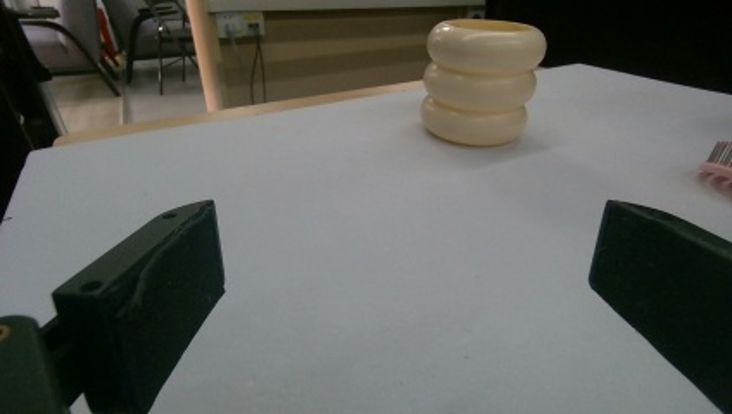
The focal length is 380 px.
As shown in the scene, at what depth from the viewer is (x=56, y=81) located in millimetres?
3249

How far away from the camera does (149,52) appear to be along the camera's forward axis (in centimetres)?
315.7

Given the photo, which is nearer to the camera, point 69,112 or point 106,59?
point 69,112

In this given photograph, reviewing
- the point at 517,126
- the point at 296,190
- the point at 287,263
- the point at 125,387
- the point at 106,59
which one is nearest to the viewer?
the point at 125,387

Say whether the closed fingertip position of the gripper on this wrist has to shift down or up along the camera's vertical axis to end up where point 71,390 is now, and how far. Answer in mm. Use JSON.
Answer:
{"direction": "down", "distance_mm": 26}

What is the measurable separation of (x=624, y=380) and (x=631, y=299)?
0.334 feet

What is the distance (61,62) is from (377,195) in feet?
11.385

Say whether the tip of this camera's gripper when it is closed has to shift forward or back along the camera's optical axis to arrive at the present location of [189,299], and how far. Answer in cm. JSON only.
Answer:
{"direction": "back", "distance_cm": 3.5}

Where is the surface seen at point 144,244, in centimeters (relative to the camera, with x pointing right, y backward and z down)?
(-4.1, -6.9, 0.7)

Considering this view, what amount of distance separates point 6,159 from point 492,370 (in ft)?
4.508

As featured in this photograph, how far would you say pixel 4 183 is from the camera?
1024mm

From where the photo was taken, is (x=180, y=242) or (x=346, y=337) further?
(x=346, y=337)

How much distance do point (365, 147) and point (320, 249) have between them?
0.155 metres

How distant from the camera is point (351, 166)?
0.321 metres

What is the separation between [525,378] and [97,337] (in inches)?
6.16

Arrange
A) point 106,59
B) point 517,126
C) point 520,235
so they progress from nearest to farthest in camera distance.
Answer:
1. point 520,235
2. point 517,126
3. point 106,59

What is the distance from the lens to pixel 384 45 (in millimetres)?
1755

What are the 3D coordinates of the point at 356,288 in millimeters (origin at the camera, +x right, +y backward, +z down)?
(-5, -199, 44)

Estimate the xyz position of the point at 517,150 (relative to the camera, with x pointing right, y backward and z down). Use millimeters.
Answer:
(142, -352, -53)

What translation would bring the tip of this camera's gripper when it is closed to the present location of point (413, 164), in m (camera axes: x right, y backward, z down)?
(0.031, -0.215, -0.039)

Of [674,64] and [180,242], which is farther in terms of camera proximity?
[674,64]

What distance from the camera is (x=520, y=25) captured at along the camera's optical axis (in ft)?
1.147

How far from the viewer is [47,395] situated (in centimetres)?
4.3

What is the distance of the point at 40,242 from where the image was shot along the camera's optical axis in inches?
8.99

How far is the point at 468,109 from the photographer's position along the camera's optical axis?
13.13 inches

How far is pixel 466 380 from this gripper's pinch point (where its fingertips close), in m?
0.089

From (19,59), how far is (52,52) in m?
2.121
